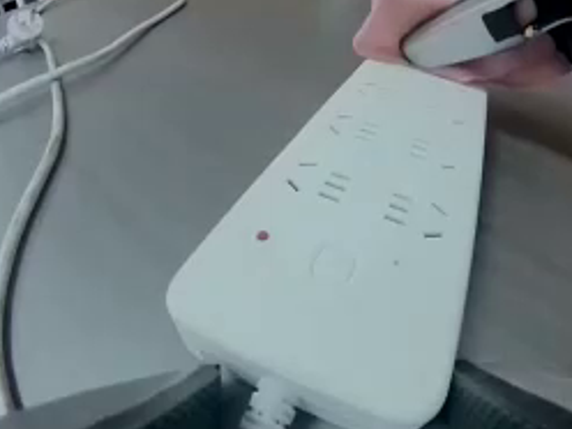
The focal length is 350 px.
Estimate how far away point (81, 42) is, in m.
0.296
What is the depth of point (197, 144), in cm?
19.0
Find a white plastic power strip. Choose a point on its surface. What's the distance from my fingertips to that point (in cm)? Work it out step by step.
Where the fingertips would meet: at (358, 356), depth ~ 11.0 cm
White plastic power strip: at (326, 287), depth ~ 9.9 cm
Ahead = object depth - fingertip depth = 9.9 - 11.0 = -1.1 cm
Right of the fingertips ~ -1.0 cm
Down from the fingertips ~ -2.7 cm
Total distance = sqrt(ahead**2 + right**2 + down**2) = sqrt((-1.1)**2 + (-1.0)**2 + (-2.7)**2) = 3.1 cm
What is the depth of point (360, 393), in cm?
7.9
